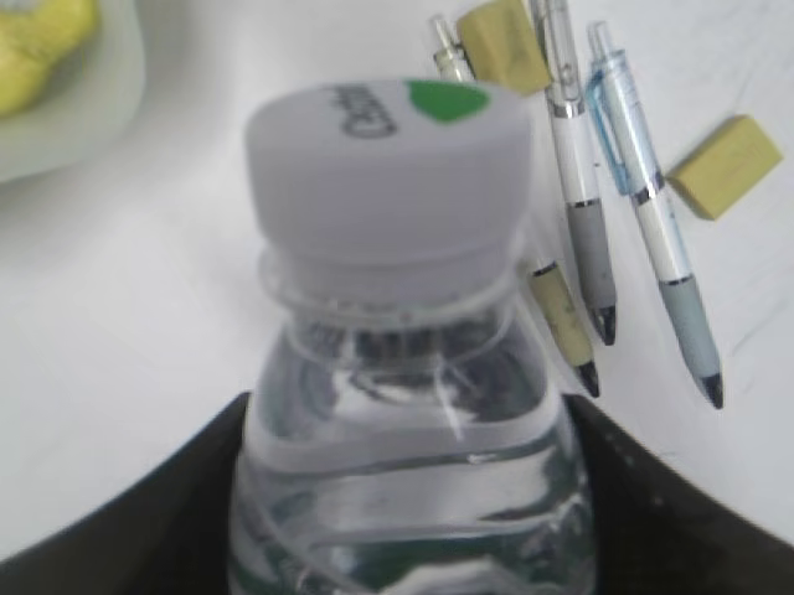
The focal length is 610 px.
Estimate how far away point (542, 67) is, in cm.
18.5
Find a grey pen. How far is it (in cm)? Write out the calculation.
Position in the image: (613, 99)
Edge pixels: (590, 26), (706, 395)
Size in the image = sqrt((706 - 590)**2 + (395 - 26)**2) = 387 px
True size ~ 13.9 cm
Depth = focal length * true size / size in the image = 610 * 13.9 / 387 = 21.9 cm
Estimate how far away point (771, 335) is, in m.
0.23
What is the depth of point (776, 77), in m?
0.20
